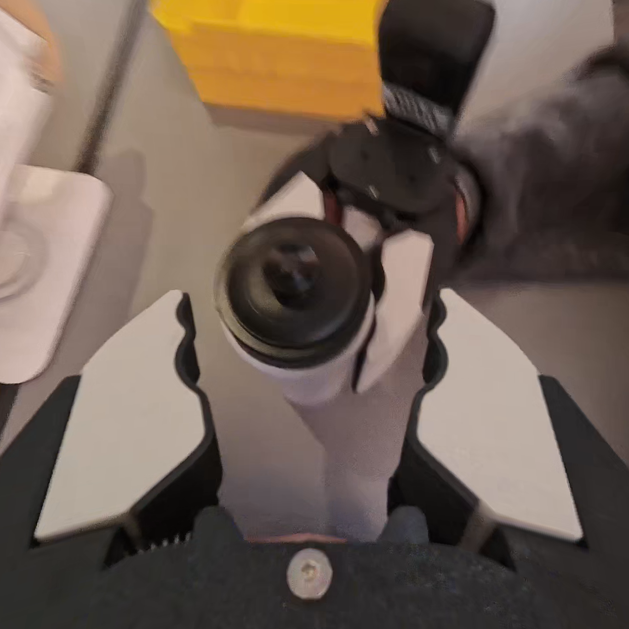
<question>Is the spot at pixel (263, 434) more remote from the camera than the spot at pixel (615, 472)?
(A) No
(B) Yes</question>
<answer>(B)</answer>
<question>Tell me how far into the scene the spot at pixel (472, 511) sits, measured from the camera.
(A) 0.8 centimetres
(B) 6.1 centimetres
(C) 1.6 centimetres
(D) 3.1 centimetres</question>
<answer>(B)</answer>
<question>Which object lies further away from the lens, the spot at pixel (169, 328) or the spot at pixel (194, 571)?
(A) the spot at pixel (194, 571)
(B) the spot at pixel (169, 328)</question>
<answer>(B)</answer>
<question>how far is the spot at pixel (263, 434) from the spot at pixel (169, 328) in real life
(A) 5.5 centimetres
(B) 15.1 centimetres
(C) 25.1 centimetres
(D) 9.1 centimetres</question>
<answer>(C)</answer>
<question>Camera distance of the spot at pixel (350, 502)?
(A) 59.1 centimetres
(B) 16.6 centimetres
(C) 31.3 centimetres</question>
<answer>(C)</answer>
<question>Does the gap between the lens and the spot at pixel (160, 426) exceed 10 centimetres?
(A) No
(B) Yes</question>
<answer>(A)</answer>
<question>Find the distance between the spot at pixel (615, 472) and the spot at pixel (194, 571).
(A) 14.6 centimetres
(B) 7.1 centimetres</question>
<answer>(B)</answer>
